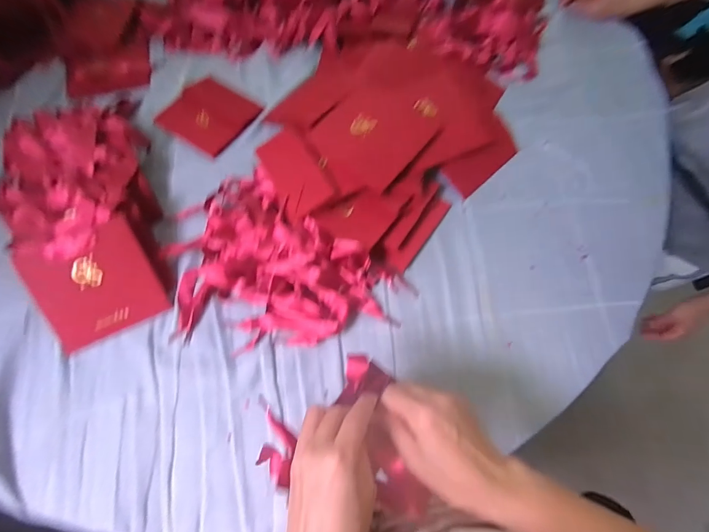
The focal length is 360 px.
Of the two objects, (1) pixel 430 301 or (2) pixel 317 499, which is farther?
(1) pixel 430 301

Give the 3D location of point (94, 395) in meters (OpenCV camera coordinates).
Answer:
(-0.322, 0.161, 0.442)

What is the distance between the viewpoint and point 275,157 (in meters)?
0.495

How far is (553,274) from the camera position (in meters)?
0.507

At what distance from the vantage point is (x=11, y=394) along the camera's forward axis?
1.434 feet

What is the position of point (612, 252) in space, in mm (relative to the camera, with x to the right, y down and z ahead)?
(368, -19, 508)

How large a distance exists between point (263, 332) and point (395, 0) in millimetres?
655

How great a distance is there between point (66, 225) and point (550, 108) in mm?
740

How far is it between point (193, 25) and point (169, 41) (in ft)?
0.182

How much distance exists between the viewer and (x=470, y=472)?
0.267 m

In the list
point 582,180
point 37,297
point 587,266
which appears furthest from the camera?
point 582,180

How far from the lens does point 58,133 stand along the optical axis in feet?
1.671

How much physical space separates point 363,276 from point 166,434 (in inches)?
12.09

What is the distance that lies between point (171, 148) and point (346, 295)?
0.386 meters

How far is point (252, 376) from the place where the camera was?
0.449 meters

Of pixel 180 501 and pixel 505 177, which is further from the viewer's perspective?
pixel 505 177

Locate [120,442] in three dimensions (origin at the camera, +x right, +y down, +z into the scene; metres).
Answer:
(-0.277, 0.209, 0.422)

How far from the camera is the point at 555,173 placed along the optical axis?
0.564 meters

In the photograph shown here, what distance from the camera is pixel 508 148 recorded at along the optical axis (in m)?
0.569

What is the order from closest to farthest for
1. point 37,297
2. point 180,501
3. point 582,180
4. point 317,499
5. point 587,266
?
point 317,499
point 180,501
point 37,297
point 587,266
point 582,180

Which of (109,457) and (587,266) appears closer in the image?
(109,457)

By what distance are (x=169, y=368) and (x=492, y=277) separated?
0.450 meters

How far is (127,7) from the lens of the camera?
2.276 ft
